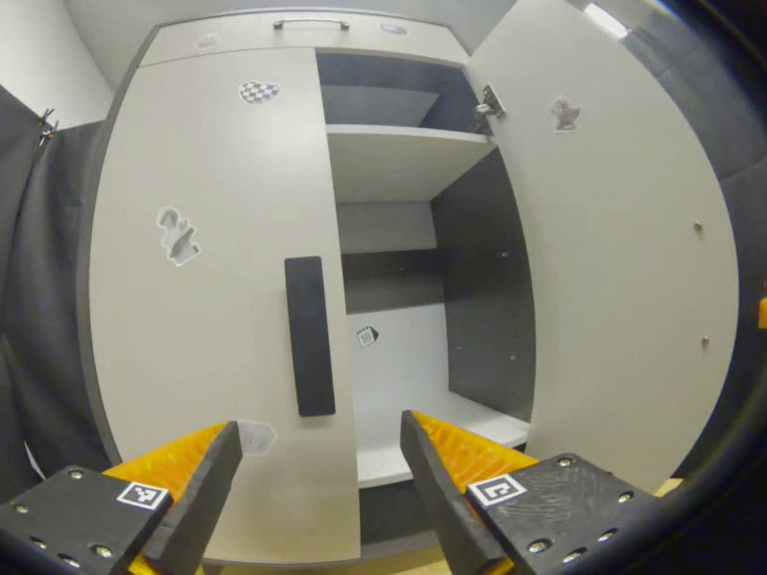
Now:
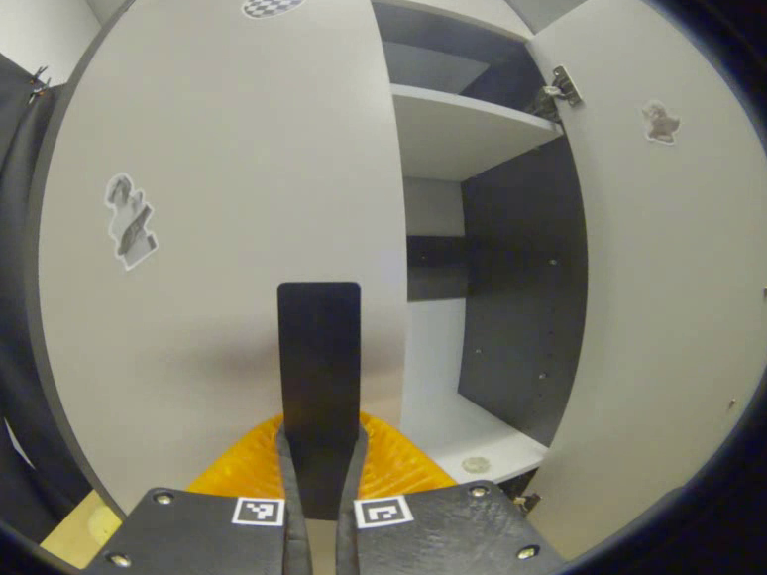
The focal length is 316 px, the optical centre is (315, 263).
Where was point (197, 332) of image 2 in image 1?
[230, 299]
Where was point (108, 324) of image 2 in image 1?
[173, 300]
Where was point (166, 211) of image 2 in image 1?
[210, 232]
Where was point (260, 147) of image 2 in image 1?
[260, 194]
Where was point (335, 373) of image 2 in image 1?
[304, 303]
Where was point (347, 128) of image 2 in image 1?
[310, 179]
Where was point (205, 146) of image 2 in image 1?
[229, 194]
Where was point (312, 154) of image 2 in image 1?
[290, 196]
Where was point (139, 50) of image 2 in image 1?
[175, 128]
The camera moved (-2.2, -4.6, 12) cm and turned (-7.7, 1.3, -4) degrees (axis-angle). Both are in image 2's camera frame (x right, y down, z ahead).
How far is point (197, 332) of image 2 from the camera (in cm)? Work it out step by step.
Same point in image 1: (230, 299)
Lens distortion: too large to triangulate
Depth ≈ 15.3 cm
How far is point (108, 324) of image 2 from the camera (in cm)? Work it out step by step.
Same point in image 1: (173, 300)
Lens distortion: too large to triangulate
Depth ≈ 14.8 cm
